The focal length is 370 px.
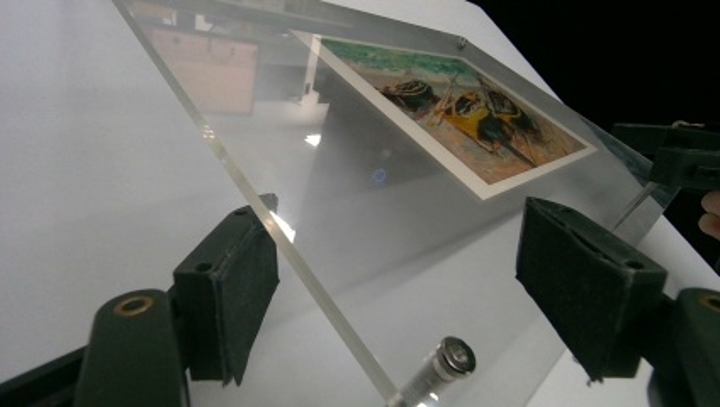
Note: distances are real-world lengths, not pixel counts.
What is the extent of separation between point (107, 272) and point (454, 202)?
110mm

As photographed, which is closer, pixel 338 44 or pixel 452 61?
pixel 338 44

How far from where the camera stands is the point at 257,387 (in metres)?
0.11

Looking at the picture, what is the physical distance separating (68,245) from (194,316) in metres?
0.07

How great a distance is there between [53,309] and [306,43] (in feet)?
0.50

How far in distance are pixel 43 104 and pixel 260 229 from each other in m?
0.10

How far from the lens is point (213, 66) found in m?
0.12

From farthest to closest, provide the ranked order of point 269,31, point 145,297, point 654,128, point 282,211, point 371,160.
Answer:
point 654,128, point 269,31, point 371,160, point 282,211, point 145,297

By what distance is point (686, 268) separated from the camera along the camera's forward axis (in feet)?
1.23

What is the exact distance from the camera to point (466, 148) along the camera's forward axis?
166mm

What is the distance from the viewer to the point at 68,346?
94 millimetres

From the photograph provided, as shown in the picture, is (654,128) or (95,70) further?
(654,128)

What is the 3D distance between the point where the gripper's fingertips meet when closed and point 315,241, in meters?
0.04

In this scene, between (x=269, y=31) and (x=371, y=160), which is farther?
(x=269, y=31)

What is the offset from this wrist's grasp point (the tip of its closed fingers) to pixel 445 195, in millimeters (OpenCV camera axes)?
(20, -10, 14)

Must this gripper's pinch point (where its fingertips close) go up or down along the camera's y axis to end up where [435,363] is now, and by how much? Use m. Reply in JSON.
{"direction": "down", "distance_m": 0.019}

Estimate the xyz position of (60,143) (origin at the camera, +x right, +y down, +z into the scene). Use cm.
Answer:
(-9.9, -2.0, 12.1)

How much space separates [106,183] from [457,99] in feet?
0.58

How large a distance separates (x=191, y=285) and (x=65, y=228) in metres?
0.07

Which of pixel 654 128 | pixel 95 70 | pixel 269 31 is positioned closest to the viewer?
pixel 95 70

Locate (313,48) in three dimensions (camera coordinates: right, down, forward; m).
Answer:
(-0.024, -0.078, 0.184)

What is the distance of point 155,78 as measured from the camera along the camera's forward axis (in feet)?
0.51

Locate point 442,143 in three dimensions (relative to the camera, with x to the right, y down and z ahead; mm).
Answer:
(36, -26, 160)

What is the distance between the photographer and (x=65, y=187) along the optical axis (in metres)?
0.11

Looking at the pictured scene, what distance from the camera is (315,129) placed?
119 millimetres

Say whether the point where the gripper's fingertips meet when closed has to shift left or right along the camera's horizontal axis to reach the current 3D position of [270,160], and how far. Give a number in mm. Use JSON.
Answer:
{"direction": "left", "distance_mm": 32}

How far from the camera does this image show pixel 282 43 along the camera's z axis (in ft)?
0.57
